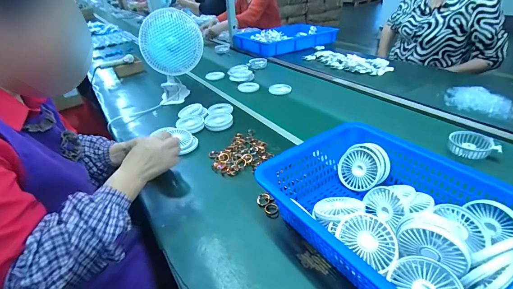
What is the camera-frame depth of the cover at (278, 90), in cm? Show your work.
Edges: (268, 89), (291, 89)
Actual span across the line of sight ≈ 9.5 cm
Span in the image = 291 − 268 = 23 px
Focal length ≈ 280 px
Depth = focal length × actual span ÷ span in the image = 280 × 9.5 ÷ 23 = 115.7 cm
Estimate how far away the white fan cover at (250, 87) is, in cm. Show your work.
Edges: (237, 88), (259, 86)
Actual span across the line of sight ≈ 9.5 cm
Span in the image = √((259 − 237)² + (88 − 86)²) = 22 px
Depth = focal length × actual span ÷ span in the image = 280 × 9.5 ÷ 22 = 120.9 cm
